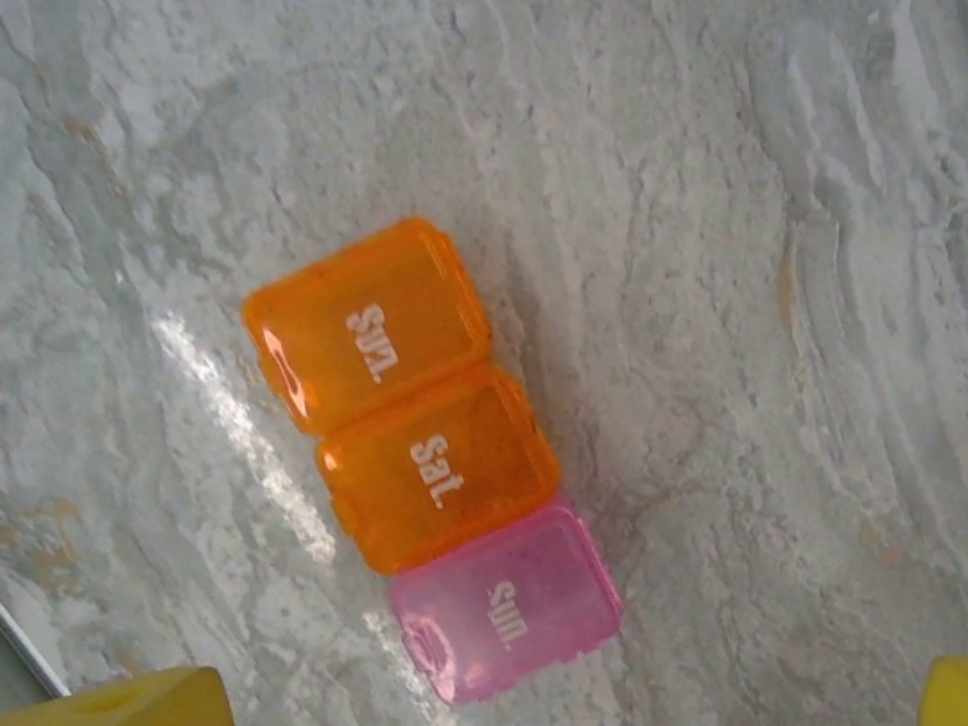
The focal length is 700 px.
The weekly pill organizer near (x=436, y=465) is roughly 0.040 m across.
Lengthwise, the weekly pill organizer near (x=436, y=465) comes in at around 0.085 m.
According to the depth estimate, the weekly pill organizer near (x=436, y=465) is 0.128 m from the camera.
